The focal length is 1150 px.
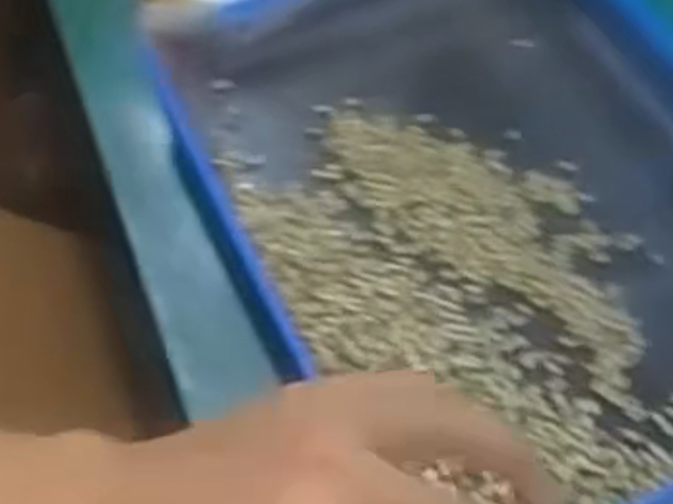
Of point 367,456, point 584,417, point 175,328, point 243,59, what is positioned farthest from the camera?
point 243,59

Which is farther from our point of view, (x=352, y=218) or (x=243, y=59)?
(x=243, y=59)

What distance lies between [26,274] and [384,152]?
70.2 cm

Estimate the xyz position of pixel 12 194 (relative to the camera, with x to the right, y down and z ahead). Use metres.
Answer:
(-0.374, -0.067, 1.353)

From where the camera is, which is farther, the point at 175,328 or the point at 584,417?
the point at 175,328

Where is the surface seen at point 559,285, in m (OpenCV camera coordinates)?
(0.099, 0.015, 0.504)

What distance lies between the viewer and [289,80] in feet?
1.974

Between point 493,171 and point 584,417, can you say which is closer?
point 584,417

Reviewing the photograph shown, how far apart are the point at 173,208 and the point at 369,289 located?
0.106 meters

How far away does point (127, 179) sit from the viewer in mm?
566

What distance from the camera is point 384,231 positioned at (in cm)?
52.8

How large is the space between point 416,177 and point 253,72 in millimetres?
113

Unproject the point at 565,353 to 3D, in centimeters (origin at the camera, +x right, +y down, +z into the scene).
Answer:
(9.7, 4.3, 48.1)

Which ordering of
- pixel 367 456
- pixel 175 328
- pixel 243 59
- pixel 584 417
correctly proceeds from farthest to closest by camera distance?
pixel 243 59, pixel 175 328, pixel 584 417, pixel 367 456

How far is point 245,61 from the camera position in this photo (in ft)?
1.965

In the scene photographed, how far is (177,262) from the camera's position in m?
0.532

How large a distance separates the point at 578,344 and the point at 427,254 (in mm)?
80

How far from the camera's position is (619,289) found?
1.651 ft

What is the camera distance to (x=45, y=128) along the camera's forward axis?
1.358 m

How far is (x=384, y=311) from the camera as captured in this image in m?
0.496

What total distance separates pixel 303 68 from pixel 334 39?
0.024 meters

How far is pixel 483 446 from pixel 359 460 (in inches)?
1.53

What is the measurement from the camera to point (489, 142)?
1.829 feet
